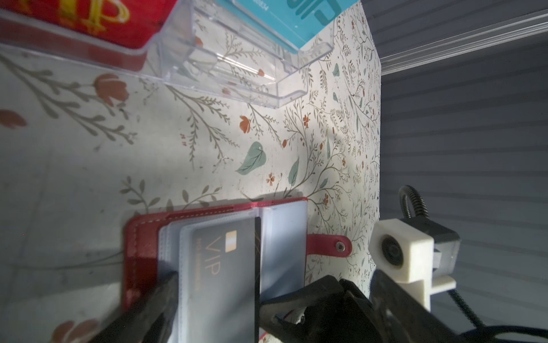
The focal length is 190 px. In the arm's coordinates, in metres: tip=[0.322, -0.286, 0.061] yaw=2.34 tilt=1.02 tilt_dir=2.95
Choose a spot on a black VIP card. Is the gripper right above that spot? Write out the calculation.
Black VIP card: pixel (225, 274)
Going straight down, the gripper lands at: (223, 264)
Error right in the image ≈ 0.002 m
Error up in the image ≈ -0.006 m
Image right, in the arm's axes = (cos(yaw), sin(yaw)) = (cos(2.34), sin(2.34)) = (-0.696, 0.718)
Image up, in the arm's axes = (-sin(yaw), cos(yaw)) = (-0.718, -0.696)
Move = error right × image right + error up × image up = 0.002 × (-0.696, 0.718) + (-0.006) × (-0.718, -0.696) = (0.003, 0.006) m
New position = tip + move = (0.322, -0.286) + (0.003, 0.006) = (0.325, -0.280) m
Length of the move = √(0.003² + 0.006²) = 0.007 m
Lined up (within 0.02 m)? 0.007 < 0.02, so yes
